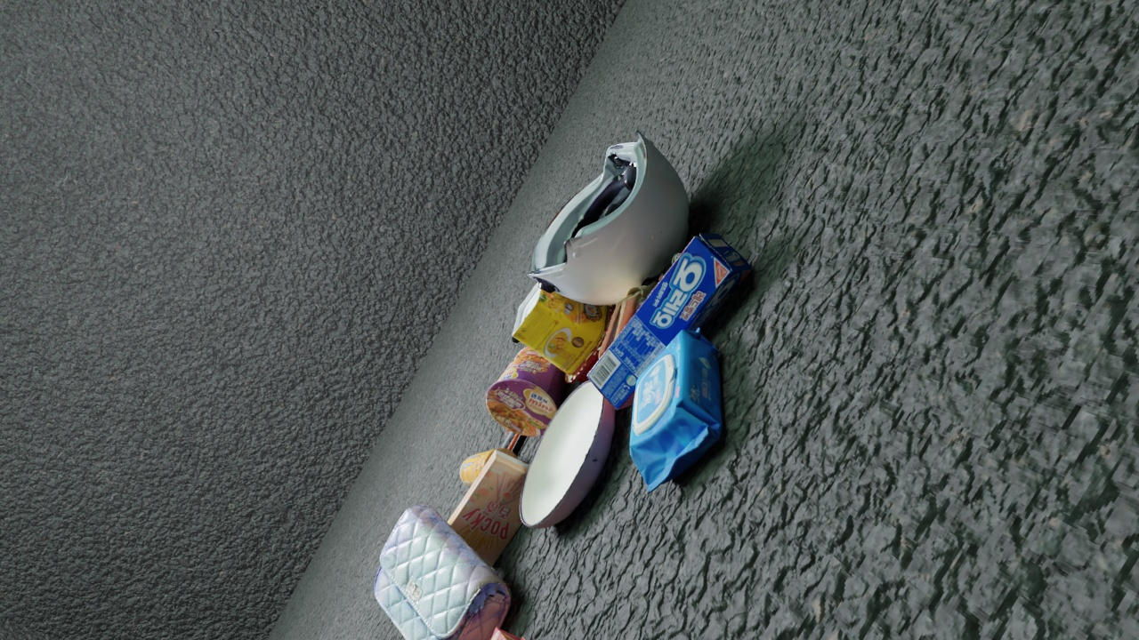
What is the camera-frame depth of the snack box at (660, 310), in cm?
86.2
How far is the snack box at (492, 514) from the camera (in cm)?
108.6
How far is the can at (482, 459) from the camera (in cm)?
126.8
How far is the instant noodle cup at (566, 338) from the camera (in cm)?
114.9
